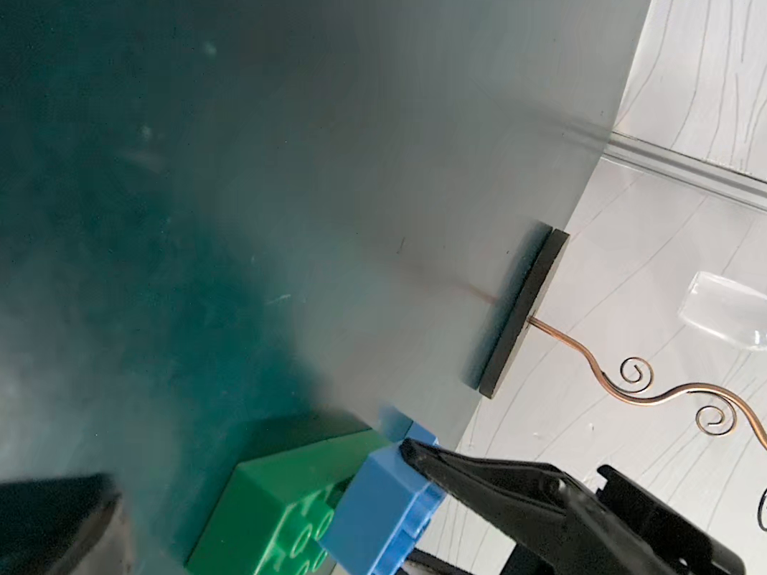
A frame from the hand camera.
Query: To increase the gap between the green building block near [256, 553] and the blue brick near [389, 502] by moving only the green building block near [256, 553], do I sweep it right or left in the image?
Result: Left.
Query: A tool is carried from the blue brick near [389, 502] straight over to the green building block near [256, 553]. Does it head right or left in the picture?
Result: Left.
